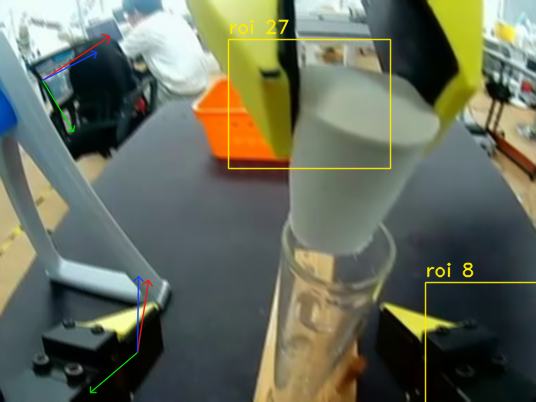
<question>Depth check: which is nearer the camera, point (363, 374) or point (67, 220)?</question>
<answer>Point (363, 374).</answer>
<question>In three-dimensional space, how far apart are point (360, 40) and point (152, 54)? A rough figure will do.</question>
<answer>About 1202 millimeters.</answer>
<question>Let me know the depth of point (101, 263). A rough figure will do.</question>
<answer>About 309 millimeters.</answer>
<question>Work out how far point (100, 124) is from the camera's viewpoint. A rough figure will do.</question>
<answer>About 1154 millimeters.</answer>
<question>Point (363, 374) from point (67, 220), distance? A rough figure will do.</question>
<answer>About 424 millimeters.</answer>
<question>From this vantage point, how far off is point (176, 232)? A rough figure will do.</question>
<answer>About 346 millimeters.</answer>
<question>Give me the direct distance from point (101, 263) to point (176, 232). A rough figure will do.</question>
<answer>About 101 millimeters.</answer>
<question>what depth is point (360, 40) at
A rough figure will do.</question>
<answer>About 1440 millimeters.</answer>
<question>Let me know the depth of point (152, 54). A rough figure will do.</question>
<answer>About 1518 millimeters.</answer>
